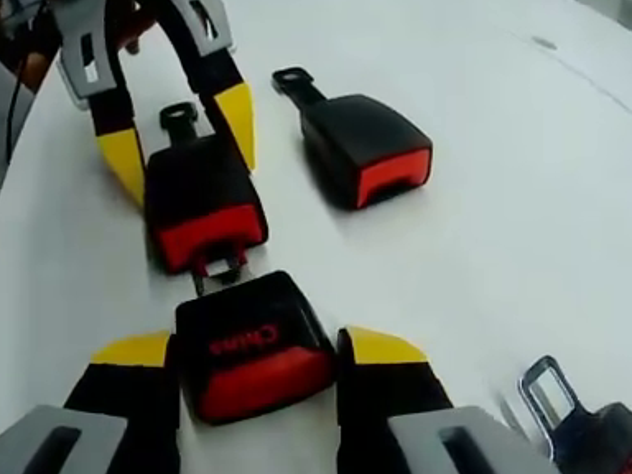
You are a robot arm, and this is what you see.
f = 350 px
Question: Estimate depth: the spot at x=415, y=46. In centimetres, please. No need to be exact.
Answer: around 31 cm

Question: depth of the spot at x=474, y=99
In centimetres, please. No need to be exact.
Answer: around 24 cm

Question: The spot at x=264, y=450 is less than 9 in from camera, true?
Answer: yes

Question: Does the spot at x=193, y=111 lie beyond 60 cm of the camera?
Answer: no

